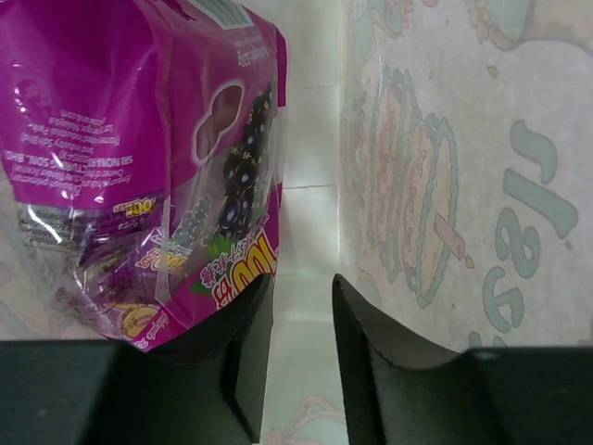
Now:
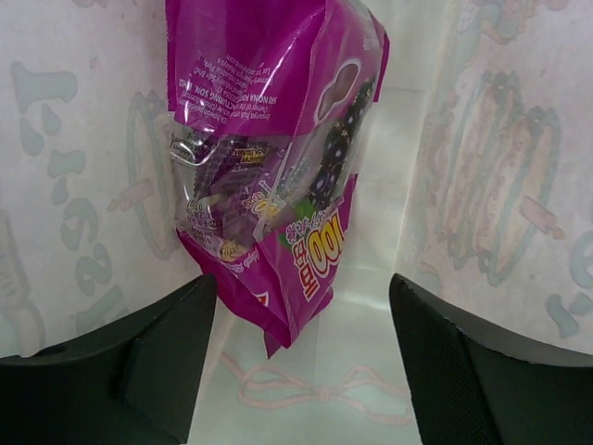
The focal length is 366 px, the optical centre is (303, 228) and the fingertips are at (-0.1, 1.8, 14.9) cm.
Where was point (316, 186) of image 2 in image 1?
[227, 219]
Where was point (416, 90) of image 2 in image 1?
[325, 86]
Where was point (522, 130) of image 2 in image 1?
[423, 137]
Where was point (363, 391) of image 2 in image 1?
[317, 427]
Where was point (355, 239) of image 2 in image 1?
[293, 247]
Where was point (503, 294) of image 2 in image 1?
[431, 319]
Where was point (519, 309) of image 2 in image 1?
[446, 339]
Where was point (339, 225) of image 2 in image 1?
[268, 245]
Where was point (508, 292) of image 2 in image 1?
[435, 318]
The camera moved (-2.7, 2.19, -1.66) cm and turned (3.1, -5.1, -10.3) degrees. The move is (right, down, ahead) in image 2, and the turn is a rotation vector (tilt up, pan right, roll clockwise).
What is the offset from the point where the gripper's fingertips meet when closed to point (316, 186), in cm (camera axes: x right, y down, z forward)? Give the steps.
Same point in image 1: (227, 219)
Lens distortion: small
Without the rotation = (227, 219) rotated by (-3.1, 5.1, 10.3) degrees = (261, 228)
Disparity in x = 261 - 316 = -55 px
Pixels from centre = 261 - 303 = -42 px
Depth = (focal length × move right - pixels from centre × move ahead) / disparity = (366 × (-2.7) - (-42) × (-1.66)) / (-55) = (-988.2 - 69.72) / (-55) = -1057.92 / (-55) = 19.2 cm
Right of the camera = (x - centre x) × depth / focal length = (316 - 303) × 19.2 / 366 = 0.7 cm
Down from the camera = (y - centre y) × depth / focal length = (186 - 228) × 19.2 / 366 = -2.2 cm
From the fingertips = (right, down, depth) - fingertips = (0.7, -2.2, 19.2) - (-0.1, 1.8, 14.9) = (0.8, -4.0, 4.3) cm
Between the fingers? no
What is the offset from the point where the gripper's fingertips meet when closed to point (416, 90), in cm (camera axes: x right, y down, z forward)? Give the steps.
Same point in image 1: (325, 86)
Lens distortion: small
Without the rotation = (325, 86) rotated by (-3.1, 5.1, 10.3) degrees = (380, 116)
Disparity in x = 380 - 416 = -36 px
Pixels from centre = 380 - 303 = 77 px
Depth = (focal length × move right - pixels from centre × move ahead) / disparity = (366 × (-2.7) - 77 × (-1.66)) / (-36) = (-988.2 - (-127.82)) / (-36) = -860.38 / (-36) = 23.9 cm
Right of the camera = (x - centre x) × depth / focal length = (416 - 303) × 23.9 / 366 = 7.4 cm
Down from the camera = (y - centre y) × depth / focal length = (90 - 228) × 23.9 / 366 = -9.0 cm
From the fingertips = (right, down, depth) - fingertips = (7.4, -9.0, 23.9) - (-0.1, 1.8, 14.9) = (7.5, -10.8, 9.0) cm
Between the fingers? no
